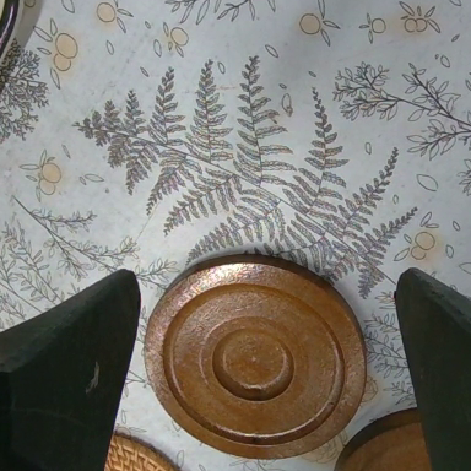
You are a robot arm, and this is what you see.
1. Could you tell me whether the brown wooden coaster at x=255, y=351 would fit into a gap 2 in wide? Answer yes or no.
no
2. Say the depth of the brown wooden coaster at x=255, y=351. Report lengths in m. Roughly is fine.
0.26 m
